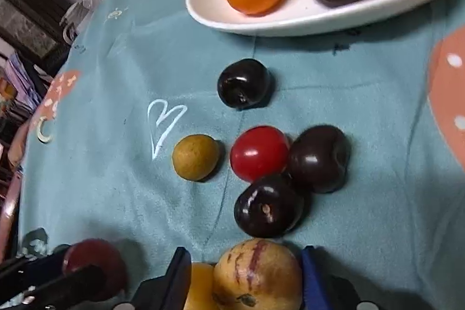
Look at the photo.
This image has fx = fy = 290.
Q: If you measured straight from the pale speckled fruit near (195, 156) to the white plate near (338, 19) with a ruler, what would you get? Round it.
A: about 11 cm
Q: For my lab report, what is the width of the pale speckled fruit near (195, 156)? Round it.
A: about 3 cm
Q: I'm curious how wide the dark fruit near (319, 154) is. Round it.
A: about 3 cm
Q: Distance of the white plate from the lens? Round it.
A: about 13 cm
